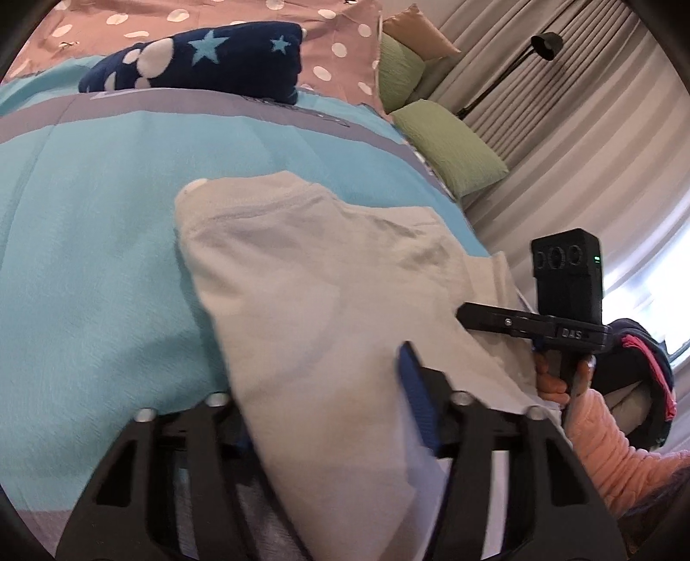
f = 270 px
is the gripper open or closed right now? the gripper is open, with its two jaws spread apart.
Is it the spot at pixel (510, 293) or the pink dotted sheet at (337, 52) that's closer to the camera? Format: JSON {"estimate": "spot at pixel (510, 293)"}
how much further is the spot at pixel (526, 268) than the spot at pixel (241, 63) from the cam
Answer in mm. Format: JSON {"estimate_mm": 777}
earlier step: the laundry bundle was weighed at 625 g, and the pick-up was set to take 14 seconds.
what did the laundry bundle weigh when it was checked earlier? it weighed 625 g.
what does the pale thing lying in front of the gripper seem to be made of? it seems to be made of soft fabric.
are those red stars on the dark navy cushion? no, the stars on the navy cushion are light blue, not red.
